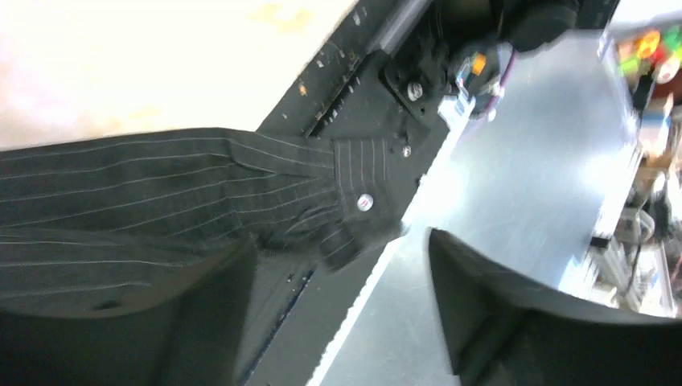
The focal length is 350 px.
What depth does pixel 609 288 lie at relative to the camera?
67.6cm

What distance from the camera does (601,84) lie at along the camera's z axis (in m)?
0.55

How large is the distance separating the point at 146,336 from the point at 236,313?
2.09 inches

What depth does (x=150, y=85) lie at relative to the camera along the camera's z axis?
203mm

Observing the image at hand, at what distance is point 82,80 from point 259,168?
4.29 inches

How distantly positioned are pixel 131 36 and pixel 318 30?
0.412 feet

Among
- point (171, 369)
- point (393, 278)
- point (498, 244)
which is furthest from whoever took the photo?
point (498, 244)

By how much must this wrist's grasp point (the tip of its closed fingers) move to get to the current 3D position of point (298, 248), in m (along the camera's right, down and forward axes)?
(-0.036, 0.023, 0.116)

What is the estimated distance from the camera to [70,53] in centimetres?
18.0

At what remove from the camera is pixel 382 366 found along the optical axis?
0.33 metres

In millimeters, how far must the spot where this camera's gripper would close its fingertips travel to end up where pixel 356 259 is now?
152

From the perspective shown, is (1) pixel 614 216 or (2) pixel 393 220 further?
(1) pixel 614 216

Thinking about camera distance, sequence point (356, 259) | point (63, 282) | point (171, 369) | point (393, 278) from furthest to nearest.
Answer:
point (393, 278) > point (356, 259) > point (63, 282) > point (171, 369)

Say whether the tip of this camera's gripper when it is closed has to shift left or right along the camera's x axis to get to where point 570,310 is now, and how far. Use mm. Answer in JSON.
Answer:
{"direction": "right", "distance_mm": 43}

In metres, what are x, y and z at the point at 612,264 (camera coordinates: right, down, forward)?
(0.481, 0.130, 0.622)

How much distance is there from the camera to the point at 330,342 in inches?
11.51

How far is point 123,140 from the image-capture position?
196 mm

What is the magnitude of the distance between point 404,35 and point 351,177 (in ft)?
0.43

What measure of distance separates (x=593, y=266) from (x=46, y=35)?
779 mm

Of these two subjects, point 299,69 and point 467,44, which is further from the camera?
point 467,44

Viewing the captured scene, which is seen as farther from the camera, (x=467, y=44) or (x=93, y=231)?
(x=467, y=44)

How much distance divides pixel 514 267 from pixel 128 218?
1.452 feet

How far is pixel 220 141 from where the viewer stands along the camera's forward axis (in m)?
0.23

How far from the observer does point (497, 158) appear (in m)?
0.41

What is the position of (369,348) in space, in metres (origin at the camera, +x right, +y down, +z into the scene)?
(0.021, 0.144, 0.322)

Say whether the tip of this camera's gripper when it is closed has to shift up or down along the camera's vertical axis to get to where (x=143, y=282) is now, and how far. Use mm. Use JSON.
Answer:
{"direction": "down", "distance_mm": 32}

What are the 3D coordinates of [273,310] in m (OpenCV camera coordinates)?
(-0.054, 0.087, 0.259)
